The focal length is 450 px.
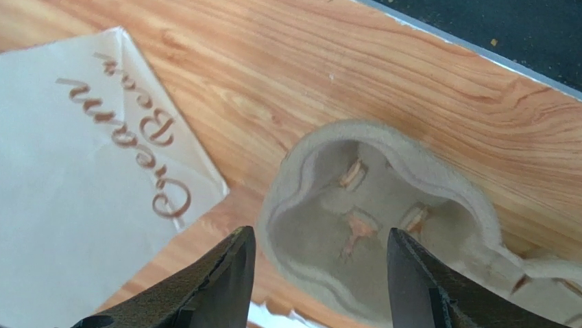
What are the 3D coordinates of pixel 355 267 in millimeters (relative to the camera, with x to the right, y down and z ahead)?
(37, 59, 251)

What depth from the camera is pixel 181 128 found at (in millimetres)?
275

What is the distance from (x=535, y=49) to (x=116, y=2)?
0.716 ft

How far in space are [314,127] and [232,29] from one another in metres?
0.067

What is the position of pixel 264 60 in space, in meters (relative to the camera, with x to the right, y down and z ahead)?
(-0.013, -0.054, 0.239)

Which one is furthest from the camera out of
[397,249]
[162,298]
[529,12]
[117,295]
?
[117,295]

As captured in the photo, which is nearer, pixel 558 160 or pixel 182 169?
pixel 558 160

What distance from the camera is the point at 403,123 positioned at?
225 millimetres

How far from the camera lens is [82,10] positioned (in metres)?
0.269

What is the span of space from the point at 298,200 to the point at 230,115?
74 mm

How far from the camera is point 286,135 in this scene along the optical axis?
0.829 feet

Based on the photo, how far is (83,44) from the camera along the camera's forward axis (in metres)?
0.246

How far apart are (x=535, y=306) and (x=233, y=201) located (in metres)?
0.184

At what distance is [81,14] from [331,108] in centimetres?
15.6

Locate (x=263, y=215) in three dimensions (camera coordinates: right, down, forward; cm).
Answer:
(-1.3, 2.6, 22.5)

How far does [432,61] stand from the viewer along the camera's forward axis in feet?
0.681

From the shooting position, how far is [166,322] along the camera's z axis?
7.5 centimetres

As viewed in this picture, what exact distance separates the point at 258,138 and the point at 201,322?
18.0 cm

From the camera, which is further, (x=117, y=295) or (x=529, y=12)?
(x=117, y=295)

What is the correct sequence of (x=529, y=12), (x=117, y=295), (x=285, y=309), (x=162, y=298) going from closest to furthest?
(x=162, y=298), (x=529, y=12), (x=285, y=309), (x=117, y=295)

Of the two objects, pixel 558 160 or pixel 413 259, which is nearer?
pixel 413 259

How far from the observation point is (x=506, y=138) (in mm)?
209

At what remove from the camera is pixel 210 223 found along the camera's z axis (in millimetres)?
301
